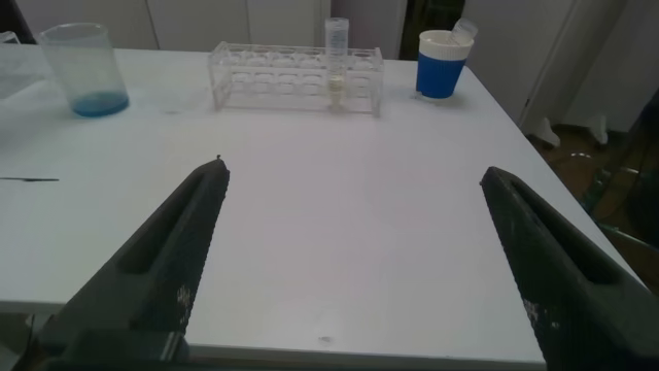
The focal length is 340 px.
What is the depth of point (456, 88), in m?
0.57
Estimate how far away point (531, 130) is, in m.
1.69
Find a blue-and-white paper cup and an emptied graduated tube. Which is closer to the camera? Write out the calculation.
Blue-and-white paper cup: at (443, 55), depth ~ 47.2 cm
Emptied graduated tube: at (337, 25), depth ~ 42.4 cm
Compare the depths: 42.4 < 47.2
Answer: emptied graduated tube
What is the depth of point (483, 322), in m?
0.24
